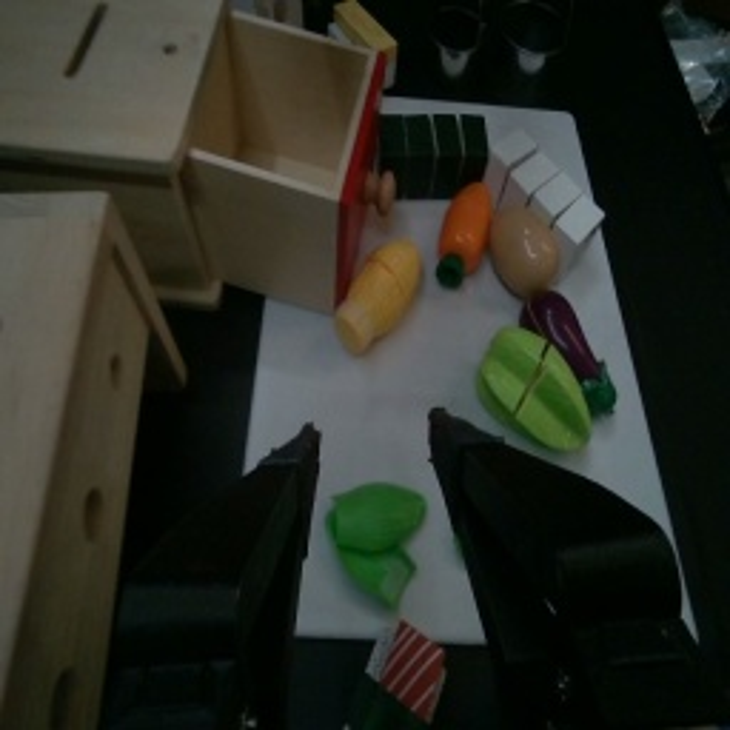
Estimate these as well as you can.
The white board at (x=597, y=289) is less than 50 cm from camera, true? Yes
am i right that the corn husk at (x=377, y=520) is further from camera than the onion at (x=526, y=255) No
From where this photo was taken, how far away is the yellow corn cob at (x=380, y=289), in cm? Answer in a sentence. The yellow corn cob at (x=380, y=289) has a depth from the camera of 30.7 cm.
